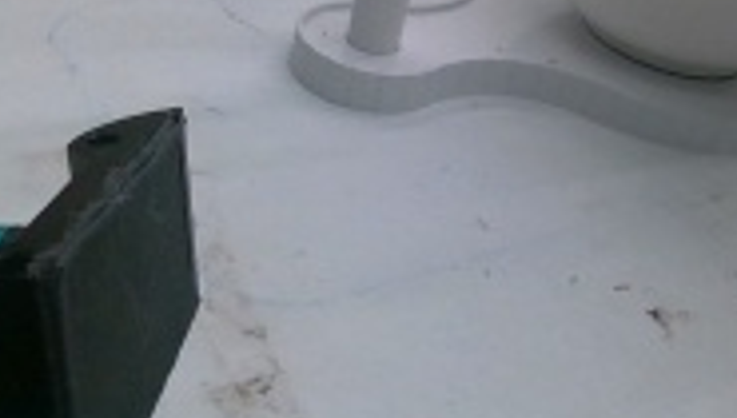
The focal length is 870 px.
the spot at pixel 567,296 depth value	24.9 cm
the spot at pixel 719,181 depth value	31.3 cm
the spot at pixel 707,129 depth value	32.3 cm
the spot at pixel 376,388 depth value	21.1 cm
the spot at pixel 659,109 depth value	32.2 cm
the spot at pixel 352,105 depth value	30.8 cm
